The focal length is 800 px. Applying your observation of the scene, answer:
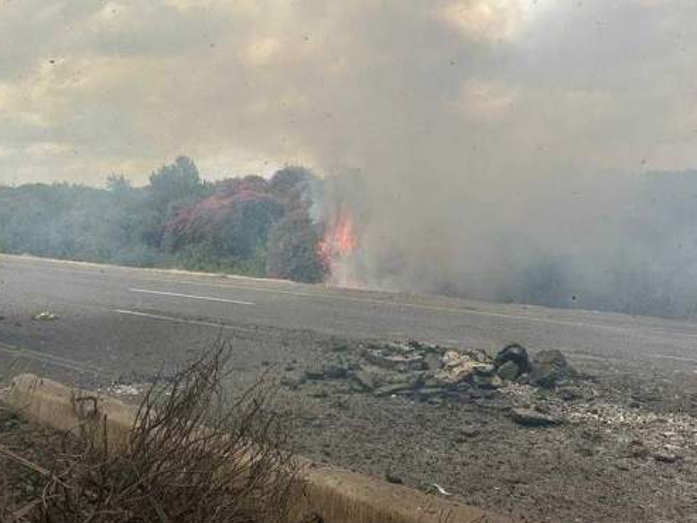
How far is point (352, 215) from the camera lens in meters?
24.2

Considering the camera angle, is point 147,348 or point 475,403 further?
point 147,348

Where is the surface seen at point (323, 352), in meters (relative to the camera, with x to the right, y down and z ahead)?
(-0.32, 1.16, 10.16)

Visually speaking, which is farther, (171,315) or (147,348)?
(171,315)

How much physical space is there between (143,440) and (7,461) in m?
0.96

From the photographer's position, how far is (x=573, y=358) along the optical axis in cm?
1086

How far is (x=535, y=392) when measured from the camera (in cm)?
827

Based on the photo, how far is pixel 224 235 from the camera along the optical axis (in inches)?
1130

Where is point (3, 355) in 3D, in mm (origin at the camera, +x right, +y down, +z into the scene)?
(-4047, 1103, 9258)

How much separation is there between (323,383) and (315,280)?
1537 centimetres

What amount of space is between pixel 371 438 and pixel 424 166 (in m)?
18.5

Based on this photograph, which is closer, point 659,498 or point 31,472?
point 31,472

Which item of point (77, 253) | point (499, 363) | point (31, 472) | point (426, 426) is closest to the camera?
point (31, 472)

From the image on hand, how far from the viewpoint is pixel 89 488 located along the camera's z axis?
2576mm

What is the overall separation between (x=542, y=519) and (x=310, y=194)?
76.8ft

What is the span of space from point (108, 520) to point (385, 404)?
5.29 metres

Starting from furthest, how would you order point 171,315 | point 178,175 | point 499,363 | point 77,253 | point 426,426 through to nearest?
1. point 178,175
2. point 77,253
3. point 171,315
4. point 499,363
5. point 426,426

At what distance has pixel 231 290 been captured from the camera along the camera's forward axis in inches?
737

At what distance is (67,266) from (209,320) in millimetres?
15042

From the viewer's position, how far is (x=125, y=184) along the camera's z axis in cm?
4443

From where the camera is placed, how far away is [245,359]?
9.54 metres

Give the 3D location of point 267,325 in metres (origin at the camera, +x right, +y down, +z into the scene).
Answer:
(-1.26, 1.00, 12.45)

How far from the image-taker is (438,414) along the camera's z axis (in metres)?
7.31
